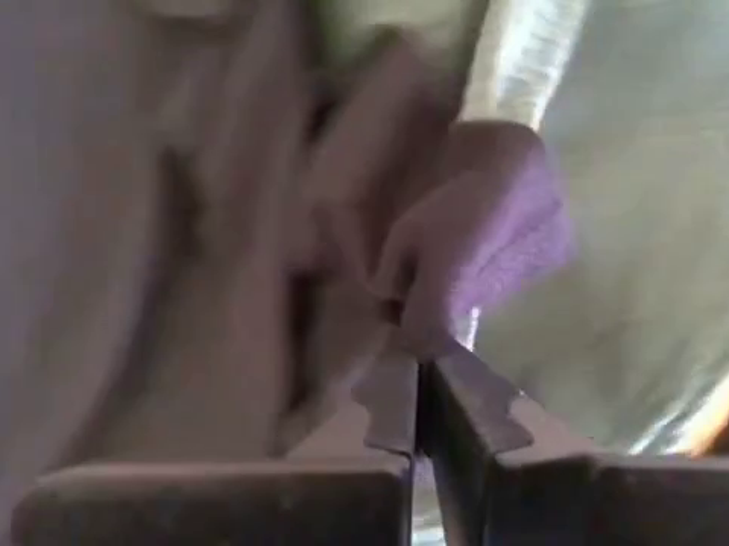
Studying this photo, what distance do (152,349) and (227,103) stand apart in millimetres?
98

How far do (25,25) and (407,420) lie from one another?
0.679 feet

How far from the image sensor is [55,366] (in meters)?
0.197

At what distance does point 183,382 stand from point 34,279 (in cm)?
7.1

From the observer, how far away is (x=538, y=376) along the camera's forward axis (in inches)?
7.34

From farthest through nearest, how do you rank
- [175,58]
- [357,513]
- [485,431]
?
1. [175,58]
2. [485,431]
3. [357,513]

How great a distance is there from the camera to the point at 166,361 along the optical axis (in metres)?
0.194

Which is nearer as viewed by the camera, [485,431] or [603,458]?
[603,458]

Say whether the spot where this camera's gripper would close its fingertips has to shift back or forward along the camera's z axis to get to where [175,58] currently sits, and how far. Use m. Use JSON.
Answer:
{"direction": "forward", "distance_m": 0.066}

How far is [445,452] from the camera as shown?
85 millimetres

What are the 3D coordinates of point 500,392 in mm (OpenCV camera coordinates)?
(20, 18, 74)

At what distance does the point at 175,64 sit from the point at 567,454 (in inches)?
6.96

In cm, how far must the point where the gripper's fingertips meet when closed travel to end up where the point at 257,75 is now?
11.0

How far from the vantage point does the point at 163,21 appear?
17.4cm

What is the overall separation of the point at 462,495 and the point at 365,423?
25mm

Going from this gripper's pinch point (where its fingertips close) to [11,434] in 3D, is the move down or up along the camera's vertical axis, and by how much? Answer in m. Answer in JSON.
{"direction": "down", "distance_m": 0.047}

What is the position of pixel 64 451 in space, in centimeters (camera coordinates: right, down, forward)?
(-12.1, 7.2, 20.0)

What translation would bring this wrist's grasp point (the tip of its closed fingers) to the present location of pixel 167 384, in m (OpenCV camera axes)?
(-0.089, 0.025, 0.085)

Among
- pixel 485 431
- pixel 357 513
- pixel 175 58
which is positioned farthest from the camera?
pixel 175 58

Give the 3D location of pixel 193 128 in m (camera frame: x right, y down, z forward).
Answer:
(-0.060, -0.051, 0.175)

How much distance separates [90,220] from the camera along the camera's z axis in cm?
18.8

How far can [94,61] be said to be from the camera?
0.181 metres

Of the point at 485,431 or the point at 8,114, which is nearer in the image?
the point at 485,431

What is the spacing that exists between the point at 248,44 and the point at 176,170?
52mm

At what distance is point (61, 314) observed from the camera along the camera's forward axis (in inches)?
7.65

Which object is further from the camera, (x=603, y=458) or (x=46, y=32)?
(x=46, y=32)

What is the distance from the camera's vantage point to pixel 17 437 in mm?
201
